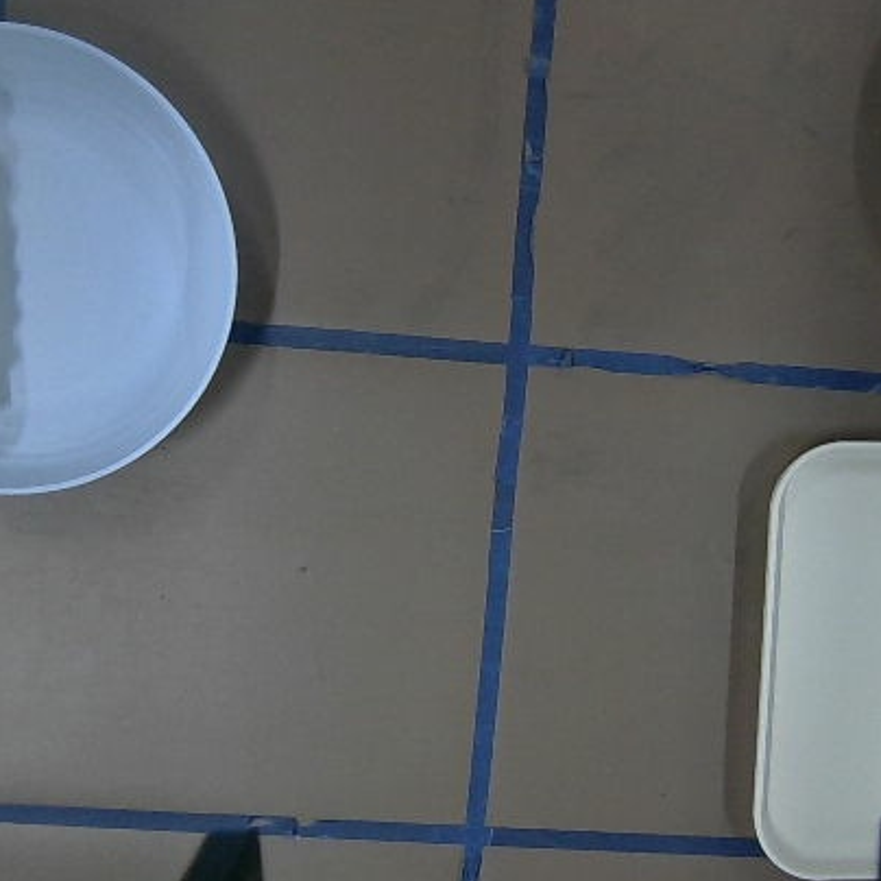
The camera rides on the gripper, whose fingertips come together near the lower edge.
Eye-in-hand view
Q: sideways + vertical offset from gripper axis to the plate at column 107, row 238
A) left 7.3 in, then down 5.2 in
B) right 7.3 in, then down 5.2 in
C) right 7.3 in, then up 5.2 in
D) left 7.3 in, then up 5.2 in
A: D) left 7.3 in, then up 5.2 in
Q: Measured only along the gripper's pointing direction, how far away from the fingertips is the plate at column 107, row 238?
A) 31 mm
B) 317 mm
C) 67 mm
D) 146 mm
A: B) 317 mm
